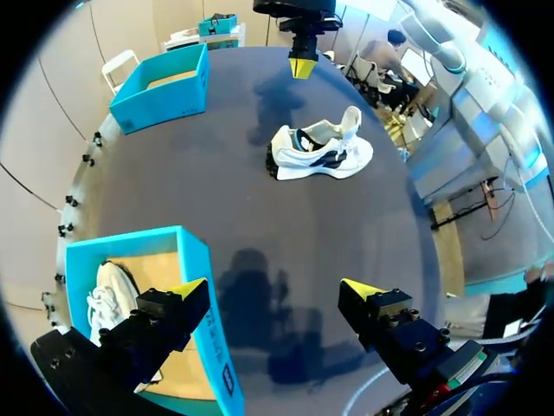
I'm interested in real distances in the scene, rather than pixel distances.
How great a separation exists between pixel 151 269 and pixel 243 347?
0.817ft

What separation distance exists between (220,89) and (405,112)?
2.77m

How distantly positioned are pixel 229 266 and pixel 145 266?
0.628 feet

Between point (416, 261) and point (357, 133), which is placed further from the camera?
point (357, 133)

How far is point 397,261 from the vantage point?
0.38 metres

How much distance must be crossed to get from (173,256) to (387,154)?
2.209ft

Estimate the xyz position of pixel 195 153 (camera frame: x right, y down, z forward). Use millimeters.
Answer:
(-207, -150, 424)

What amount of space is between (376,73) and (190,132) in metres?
2.07

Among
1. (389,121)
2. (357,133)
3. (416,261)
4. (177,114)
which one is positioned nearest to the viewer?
(416,261)

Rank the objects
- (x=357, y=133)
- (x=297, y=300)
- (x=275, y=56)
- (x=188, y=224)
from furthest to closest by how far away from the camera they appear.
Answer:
(x=275, y=56)
(x=357, y=133)
(x=188, y=224)
(x=297, y=300)

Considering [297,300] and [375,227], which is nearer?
[297,300]

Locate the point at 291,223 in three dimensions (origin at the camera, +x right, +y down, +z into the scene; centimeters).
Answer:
(3.3, 2.3, 38.8)

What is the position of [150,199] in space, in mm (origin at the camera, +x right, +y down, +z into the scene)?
(-303, -30, 368)

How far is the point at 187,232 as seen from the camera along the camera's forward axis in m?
0.24

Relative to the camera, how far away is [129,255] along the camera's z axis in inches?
11.56

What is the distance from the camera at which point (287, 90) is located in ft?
1.85

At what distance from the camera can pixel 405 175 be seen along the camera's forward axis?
0.49 m

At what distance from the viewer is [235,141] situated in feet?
1.47

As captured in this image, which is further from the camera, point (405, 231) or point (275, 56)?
point (275, 56)

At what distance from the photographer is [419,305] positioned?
34.5 centimetres

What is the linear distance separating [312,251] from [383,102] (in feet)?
8.19

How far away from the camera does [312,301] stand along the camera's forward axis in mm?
336

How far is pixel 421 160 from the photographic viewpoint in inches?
25.67
